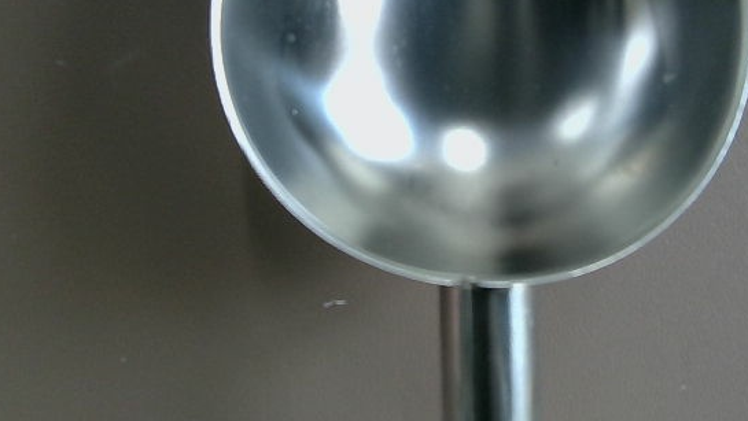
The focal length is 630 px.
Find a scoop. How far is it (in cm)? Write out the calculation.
Pixel: (485, 43)
Opposite edges: (255, 170), (714, 170)
Span in the image = 714 - 255 = 459 px
Actual span: about 8.5 cm
Depth = focal length * actual span / span in the image = 630 * 8.5 / 459 = 11.7 cm
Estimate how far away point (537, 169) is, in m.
0.13
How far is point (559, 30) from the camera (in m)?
0.13
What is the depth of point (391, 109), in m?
0.12
